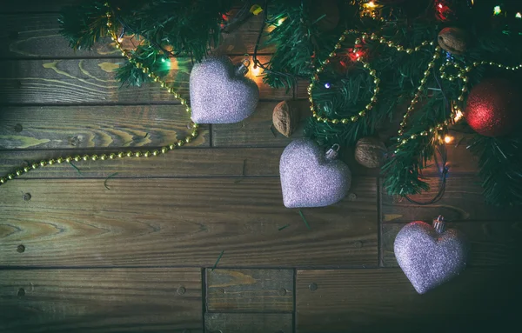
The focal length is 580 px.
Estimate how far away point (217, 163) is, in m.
0.63
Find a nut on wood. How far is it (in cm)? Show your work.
Position in the image: (285, 117)
Opposite edges: (285, 101), (286, 136)
Span in the image = sqrt((286 - 285)^2 + (136 - 101)^2) = 35 px
Real span: about 3.7 cm
Distance = focal length * real span / span in the image = 580 * 3.7 / 35 = 61.3 cm
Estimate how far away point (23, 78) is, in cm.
62.8
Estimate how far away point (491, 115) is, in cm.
53.8
